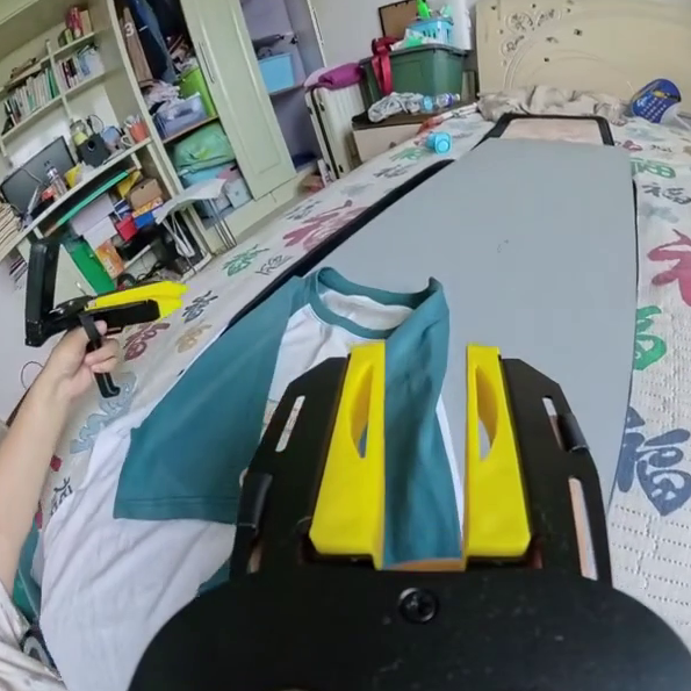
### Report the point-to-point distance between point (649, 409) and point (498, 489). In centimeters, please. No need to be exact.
31

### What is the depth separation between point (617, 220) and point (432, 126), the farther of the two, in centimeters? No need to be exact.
90

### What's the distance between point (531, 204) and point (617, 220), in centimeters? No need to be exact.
17

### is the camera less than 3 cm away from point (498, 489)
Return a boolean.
false

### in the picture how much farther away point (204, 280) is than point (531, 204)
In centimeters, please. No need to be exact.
27

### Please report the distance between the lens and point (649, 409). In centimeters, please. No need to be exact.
22

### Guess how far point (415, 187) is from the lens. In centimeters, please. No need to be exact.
79

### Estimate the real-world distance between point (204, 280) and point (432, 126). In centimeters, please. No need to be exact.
126

